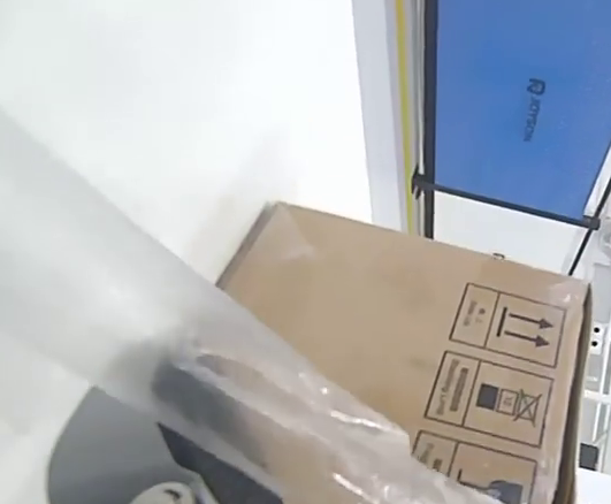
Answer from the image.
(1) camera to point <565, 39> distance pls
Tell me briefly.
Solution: 2.190 metres.
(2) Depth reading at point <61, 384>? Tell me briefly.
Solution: Estimated at 0.196 metres.
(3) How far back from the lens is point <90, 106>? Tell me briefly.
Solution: 0.188 metres or so.
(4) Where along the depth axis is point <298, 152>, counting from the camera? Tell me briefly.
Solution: Looks like 0.317 metres.
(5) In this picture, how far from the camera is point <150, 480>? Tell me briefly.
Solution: Somewhere near 0.089 metres.
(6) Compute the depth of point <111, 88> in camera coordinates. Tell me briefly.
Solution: Roughly 0.194 metres.
